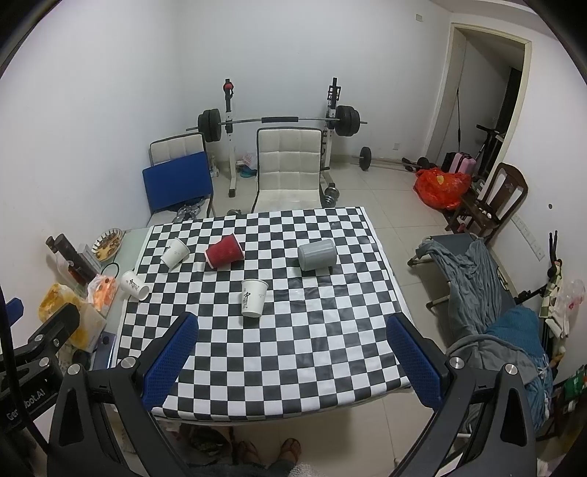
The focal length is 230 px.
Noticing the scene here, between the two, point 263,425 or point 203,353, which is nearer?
point 203,353

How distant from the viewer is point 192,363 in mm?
503

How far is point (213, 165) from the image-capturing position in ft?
7.934

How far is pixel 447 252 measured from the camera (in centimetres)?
137.4

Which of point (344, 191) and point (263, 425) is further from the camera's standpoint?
point (344, 191)

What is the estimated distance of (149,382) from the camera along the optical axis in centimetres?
6.4

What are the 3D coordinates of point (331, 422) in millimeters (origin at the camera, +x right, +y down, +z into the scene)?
(213, 941, 953)

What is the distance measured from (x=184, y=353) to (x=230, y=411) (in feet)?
1.593

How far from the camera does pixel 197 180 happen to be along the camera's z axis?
1364 millimetres

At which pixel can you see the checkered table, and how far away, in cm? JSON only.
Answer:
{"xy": [294, 359], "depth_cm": 53.2}

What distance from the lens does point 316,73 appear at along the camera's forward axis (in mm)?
1805

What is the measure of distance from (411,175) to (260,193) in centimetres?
226.9

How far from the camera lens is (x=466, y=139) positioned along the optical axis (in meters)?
2.388

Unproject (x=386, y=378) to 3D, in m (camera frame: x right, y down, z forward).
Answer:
(0.249, 0.340, 0.488)

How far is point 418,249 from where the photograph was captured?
144.6 centimetres

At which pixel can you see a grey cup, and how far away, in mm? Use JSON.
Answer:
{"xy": [318, 254], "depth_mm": 664}

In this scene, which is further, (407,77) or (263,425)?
(407,77)

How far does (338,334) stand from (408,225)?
1.792 meters

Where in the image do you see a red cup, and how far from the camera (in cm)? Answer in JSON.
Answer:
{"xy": [225, 251], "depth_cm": 67.1}

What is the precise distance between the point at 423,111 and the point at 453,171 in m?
0.882
